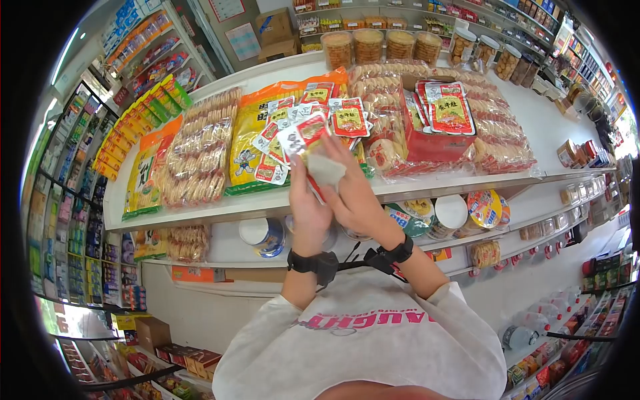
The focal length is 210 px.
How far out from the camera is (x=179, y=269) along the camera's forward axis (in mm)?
920

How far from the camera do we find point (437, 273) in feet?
1.236

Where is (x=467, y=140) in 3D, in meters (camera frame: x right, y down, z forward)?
(0.255, -0.123, 0.320)

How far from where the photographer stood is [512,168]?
1.364ft

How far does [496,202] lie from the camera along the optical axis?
521 millimetres

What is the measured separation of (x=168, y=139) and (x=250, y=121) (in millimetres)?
449

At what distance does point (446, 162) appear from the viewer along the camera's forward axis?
1.454 ft

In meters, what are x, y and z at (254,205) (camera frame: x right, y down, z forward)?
(-0.193, 0.002, 0.468)

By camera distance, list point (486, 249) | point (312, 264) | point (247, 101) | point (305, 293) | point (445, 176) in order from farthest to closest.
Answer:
point (486, 249)
point (247, 101)
point (445, 176)
point (305, 293)
point (312, 264)

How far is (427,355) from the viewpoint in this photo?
18.6 centimetres

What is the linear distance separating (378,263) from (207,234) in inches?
29.03

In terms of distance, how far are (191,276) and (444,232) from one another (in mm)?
1275

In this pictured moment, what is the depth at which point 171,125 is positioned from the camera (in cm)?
61.7

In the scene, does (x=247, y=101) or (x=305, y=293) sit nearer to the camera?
(x=305, y=293)

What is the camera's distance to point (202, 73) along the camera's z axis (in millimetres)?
1699

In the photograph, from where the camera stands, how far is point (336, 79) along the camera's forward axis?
603 millimetres

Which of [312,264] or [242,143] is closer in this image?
[312,264]

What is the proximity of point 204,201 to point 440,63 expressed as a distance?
104.4 centimetres

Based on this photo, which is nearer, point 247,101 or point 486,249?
point 247,101

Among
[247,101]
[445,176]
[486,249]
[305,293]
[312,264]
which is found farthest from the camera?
[486,249]

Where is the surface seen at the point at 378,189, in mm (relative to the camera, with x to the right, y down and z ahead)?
(100, -34, 457)

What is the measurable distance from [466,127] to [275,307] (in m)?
0.510

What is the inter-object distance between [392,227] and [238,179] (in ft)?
1.300
